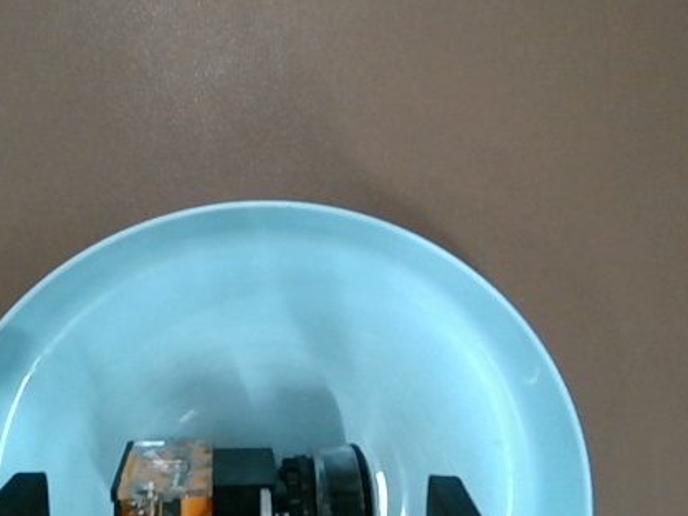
Give a pixel on a blue plate, and its distance along the optical axis in cm.
=> [439, 311], 19.2 cm
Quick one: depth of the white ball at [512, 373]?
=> No white ball in view, so I can't say.
